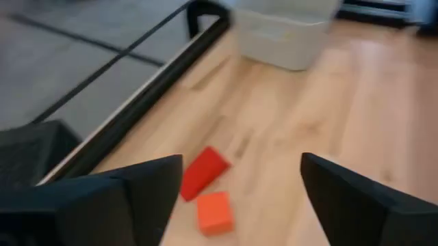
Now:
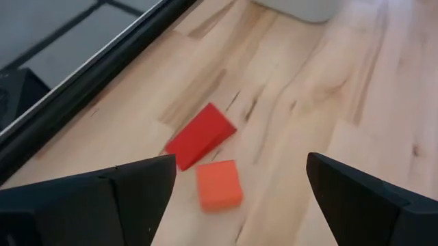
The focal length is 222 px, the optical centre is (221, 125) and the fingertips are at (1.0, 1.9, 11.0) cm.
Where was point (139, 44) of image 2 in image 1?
[152, 99]
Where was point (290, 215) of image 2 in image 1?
[276, 237]
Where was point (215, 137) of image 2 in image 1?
[212, 173]
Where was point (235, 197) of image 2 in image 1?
[227, 222]
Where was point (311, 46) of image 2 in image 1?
[295, 91]
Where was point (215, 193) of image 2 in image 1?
[211, 219]
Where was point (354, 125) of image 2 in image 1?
[334, 156]
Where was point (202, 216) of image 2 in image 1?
[202, 240]
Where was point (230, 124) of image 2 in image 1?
[226, 161]
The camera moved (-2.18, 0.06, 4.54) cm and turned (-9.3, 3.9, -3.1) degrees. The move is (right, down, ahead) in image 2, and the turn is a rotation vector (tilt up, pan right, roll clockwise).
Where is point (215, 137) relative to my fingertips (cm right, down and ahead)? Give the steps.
In image 1: (212, 173)
Lens distortion: small
With the camera's turn undone = (212, 173) rotated by (9.3, -3.9, 3.1) degrees = (196, 135)
Disparity in x = 196 − 215 = -19 px
Pixels from centre = 196 − 221 = -25 px
Depth = (focal length × move right − pixels from centre × move ahead) / disparity = (222 × (-2.18) − (-25) × 4.54) / (-19) = (-483.96 − (-113.5)) / (-19) = -370.46 / (-19) = 19.5 cm
Right of the camera = (x − centre x) × depth / focal length = (215 − 221) × 19.5 / 222 = -0.5 cm
Down from the camera = (y − centre y) × depth / focal length = (137 − 125) × 19.5 / 222 = 1.1 cm
Offset = (right, down, depth) − fingertips = (-0.5, 1.1, 19.5) − (1.0, 1.9, 11.0) = (-1.5, -0.8, 8.5) cm
Would the fingertips close on that exact spot? no
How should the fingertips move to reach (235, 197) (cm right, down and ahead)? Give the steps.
In image 1: (227, 222)
Lens distortion: small
With the camera's turn undone = (227, 222) rotated by (9.3, -3.9, 3.1) degrees = (208, 181)
Disparity in x = 208 − 235 = -27 px
Pixels from centre = 208 − 221 = -13 px
Depth = (focal length × move right − pixels from centre × move ahead) / disparity = (222 × (-2.18) − (-13) × 4.54) / (-27) = (-483.96 − (-59.02)) / (-27) = -424.94 / (-27) = 15.7 cm
Right of the camera = (x − centre x) × depth / focal length = (235 − 221) × 15.7 / 222 = 1.0 cm
Down from the camera = (y − centre y) × depth / focal length = (197 − 125) × 15.7 / 222 = 5.1 cm
Offset = (right, down, depth) − fingertips = (1.0, 5.1, 15.7) − (1.0, 1.9, 11.0) = (0.0, 3.2, 4.7) cm
Would the fingertips close on that exact spot? no
